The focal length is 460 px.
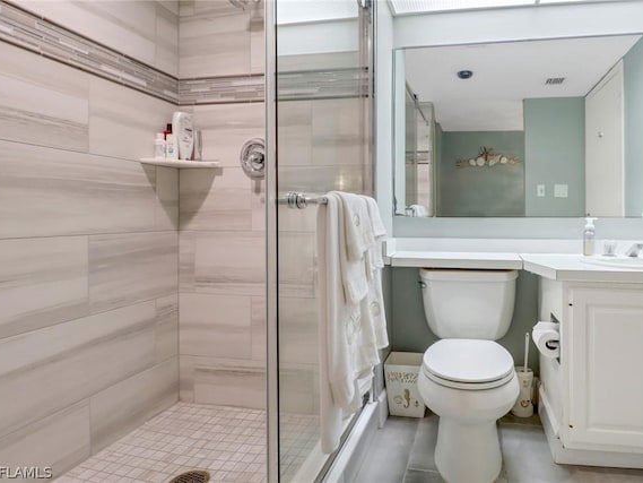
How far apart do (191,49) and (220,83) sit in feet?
0.88

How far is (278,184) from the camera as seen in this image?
115 centimetres

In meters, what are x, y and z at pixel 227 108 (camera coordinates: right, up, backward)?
(-0.50, 0.72, -2.47)

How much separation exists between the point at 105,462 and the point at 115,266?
0.83m

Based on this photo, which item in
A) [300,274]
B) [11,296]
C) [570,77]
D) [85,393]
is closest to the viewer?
[300,274]

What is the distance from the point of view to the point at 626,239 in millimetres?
2301

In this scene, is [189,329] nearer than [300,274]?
No

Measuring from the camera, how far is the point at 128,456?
1.98 meters

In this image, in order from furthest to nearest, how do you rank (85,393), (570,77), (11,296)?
(570,77) > (85,393) > (11,296)

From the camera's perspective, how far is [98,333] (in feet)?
6.58

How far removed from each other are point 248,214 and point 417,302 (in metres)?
1.07

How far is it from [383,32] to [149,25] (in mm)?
1184

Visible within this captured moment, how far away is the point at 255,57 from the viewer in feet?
7.97

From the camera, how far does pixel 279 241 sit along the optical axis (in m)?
1.16

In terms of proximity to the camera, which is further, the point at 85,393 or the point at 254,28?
the point at 254,28

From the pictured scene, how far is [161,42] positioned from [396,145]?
136cm

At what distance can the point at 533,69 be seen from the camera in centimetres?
238

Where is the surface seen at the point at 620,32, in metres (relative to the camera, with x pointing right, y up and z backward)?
(1.52, 1.06, -2.27)

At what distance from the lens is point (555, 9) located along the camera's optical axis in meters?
2.35

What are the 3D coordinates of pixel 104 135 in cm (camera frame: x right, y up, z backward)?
(-95, 47, -204)

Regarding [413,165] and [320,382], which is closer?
[320,382]

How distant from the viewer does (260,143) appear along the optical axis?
95.9 inches

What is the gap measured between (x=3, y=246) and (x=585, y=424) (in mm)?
2244
